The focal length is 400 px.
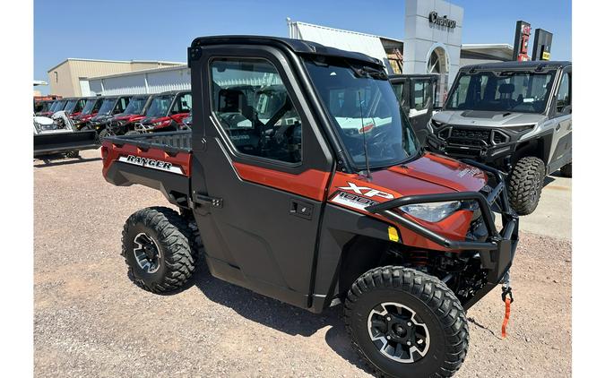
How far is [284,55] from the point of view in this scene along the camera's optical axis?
2.68m

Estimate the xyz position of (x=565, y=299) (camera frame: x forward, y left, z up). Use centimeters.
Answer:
(371, -241, -102)

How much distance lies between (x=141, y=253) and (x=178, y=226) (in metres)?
0.57

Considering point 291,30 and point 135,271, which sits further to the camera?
point 291,30

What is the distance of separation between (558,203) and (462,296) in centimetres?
499

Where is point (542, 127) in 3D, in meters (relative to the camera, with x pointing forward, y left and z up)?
(6.26, -3.72, 0.95)

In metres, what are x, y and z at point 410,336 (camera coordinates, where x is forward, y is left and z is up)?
(2.57, -0.69, -0.94)

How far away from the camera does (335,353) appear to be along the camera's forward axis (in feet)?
9.83

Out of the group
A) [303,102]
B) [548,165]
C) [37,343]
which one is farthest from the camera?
[548,165]

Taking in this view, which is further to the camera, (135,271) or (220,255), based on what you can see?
(135,271)

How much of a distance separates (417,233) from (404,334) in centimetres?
70

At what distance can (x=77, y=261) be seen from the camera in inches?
184

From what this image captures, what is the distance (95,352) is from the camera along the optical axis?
9.89 ft

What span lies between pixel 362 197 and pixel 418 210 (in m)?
0.35

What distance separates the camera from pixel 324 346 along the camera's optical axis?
3084 millimetres

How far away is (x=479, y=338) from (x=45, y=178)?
10.1 meters

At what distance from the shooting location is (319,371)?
2811mm

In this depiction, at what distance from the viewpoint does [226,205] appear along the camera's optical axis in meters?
3.07

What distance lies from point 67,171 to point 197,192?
9211 millimetres

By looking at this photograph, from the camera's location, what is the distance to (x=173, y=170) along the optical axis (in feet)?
11.3

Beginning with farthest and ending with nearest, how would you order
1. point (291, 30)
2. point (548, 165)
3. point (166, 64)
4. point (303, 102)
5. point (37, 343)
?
point (166, 64) > point (291, 30) > point (548, 165) > point (37, 343) > point (303, 102)

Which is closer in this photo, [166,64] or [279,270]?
[279,270]

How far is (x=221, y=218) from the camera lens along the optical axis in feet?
10.3
